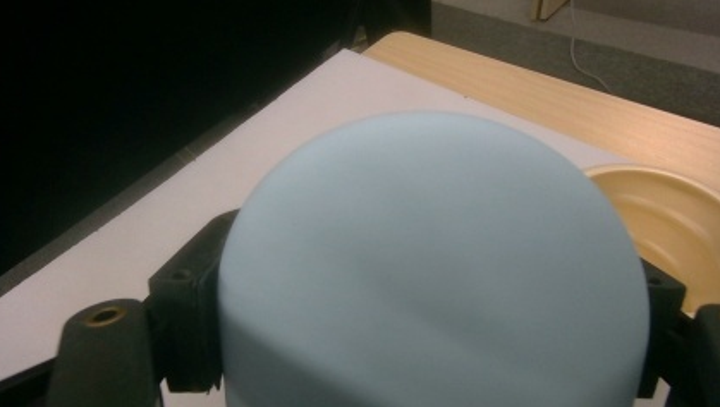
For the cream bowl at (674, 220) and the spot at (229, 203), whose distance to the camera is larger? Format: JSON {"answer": "spot at (229, 203)"}
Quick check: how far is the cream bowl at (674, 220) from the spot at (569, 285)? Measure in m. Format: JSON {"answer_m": 0.202}
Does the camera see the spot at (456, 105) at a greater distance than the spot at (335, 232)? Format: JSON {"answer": true}
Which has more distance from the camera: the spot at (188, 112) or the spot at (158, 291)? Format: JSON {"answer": "spot at (188, 112)"}
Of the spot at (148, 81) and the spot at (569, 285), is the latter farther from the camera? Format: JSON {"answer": false}
